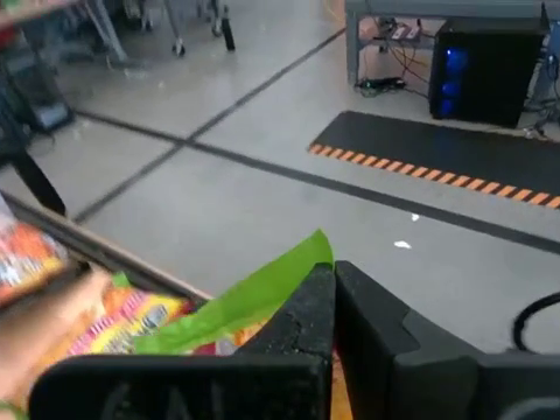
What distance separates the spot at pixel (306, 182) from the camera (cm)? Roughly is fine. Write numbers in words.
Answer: one hundred eighty-eight centimetres
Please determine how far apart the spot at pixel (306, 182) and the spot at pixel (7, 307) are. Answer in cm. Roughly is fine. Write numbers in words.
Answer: one hundred fifty-seven centimetres
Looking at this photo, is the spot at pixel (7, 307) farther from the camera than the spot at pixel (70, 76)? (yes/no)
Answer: no
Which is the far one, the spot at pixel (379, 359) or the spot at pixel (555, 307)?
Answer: the spot at pixel (555, 307)
